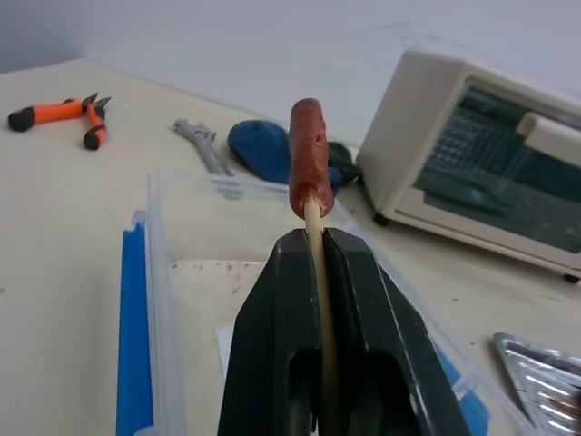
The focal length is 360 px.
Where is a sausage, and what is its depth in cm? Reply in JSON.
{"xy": [310, 183], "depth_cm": 11.4}
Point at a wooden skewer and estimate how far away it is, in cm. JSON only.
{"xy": [329, 422], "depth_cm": 6.2}
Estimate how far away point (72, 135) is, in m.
0.33
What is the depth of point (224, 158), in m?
0.42
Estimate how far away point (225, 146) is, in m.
0.45
